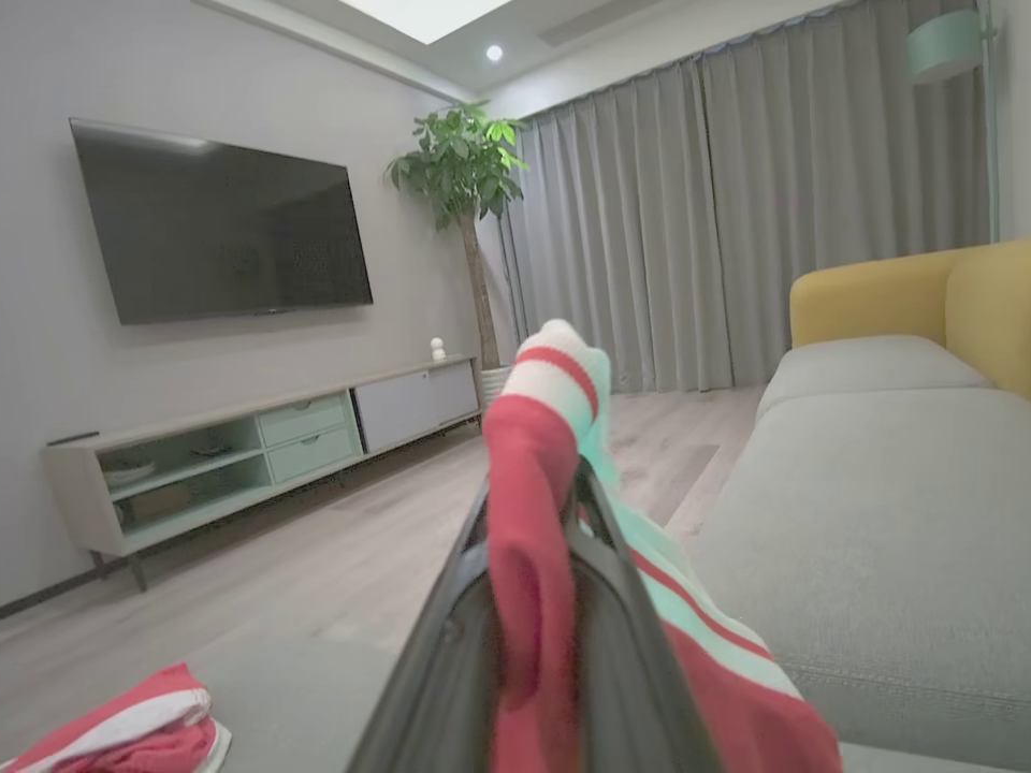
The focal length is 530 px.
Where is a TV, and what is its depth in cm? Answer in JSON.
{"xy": [226, 221], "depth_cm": 219.1}
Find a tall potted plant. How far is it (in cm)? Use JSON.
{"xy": [460, 168], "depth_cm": 314.5}
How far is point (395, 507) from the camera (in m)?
2.146
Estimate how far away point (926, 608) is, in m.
0.478
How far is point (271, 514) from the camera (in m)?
2.326
